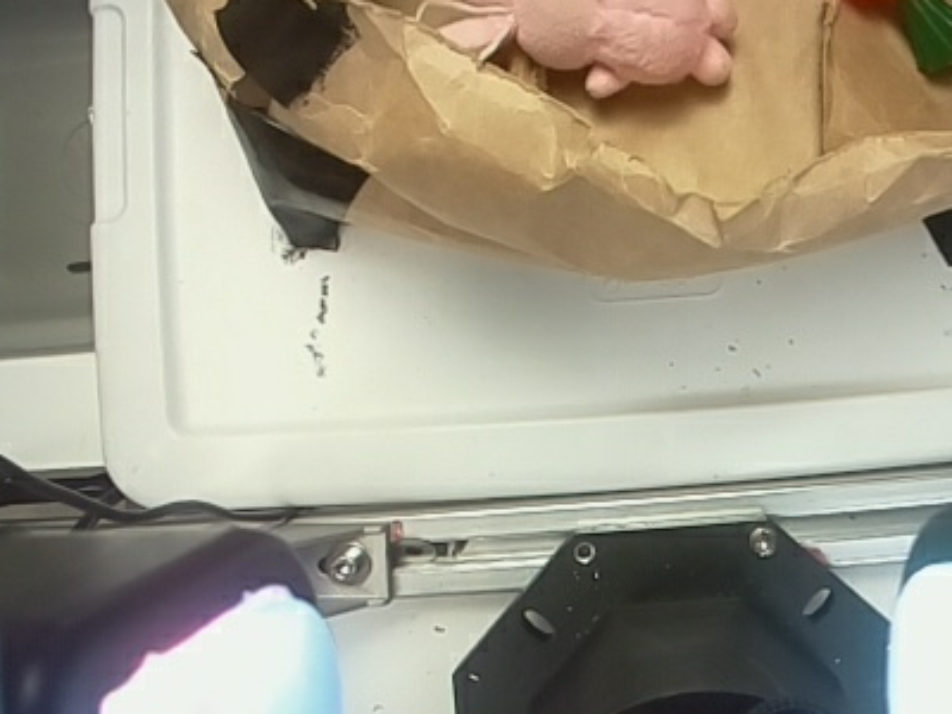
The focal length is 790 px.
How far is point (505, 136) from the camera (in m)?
0.163
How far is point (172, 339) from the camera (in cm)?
28.7
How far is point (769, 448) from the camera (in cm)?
27.8
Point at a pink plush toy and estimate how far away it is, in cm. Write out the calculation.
Position in the image: (629, 17)
Opposite edges: (462, 17), (733, 30)
Apparent span = √((733 − 462)² + (30 − 17)²) = 271 px
True span ≈ 9.4 cm
Depth = focal length × true span ÷ apparent span = 790 × 9.4 ÷ 271 = 27.4 cm
